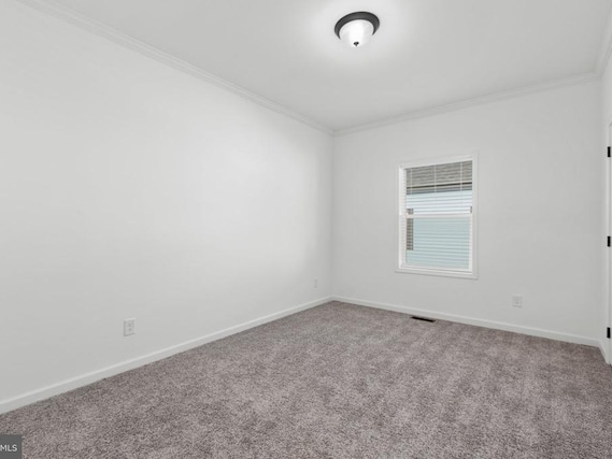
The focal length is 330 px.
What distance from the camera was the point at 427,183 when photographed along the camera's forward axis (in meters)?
4.42

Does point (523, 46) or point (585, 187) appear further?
point (585, 187)

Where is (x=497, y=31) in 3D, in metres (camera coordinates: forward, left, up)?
(2.59, -1.46, 1.52)

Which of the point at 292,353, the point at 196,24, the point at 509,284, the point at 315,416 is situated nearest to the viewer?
the point at 315,416

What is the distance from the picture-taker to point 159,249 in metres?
2.81

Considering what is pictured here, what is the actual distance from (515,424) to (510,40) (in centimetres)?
278

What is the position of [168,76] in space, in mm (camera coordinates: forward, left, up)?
(2881, 1228, 1360)

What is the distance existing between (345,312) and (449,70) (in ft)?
9.93

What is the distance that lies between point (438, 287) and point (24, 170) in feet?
13.9

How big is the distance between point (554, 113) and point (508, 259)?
157 centimetres

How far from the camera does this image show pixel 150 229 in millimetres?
2739

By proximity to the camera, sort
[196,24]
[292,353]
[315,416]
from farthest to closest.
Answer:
[292,353] → [196,24] → [315,416]

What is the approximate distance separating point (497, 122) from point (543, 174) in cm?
76

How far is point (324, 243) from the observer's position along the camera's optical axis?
16.3 ft

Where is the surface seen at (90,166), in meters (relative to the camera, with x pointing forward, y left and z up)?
(2.36, 1.59, 0.47)

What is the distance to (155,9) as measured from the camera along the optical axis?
2274 millimetres

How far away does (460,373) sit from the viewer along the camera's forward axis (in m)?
2.64

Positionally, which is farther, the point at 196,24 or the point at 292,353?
the point at 292,353

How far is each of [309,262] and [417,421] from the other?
2861 millimetres

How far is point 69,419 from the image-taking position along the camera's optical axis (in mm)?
1895

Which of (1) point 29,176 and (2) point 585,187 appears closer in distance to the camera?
(1) point 29,176

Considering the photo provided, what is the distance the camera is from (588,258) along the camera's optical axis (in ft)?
11.0

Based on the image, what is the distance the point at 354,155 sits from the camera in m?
4.93
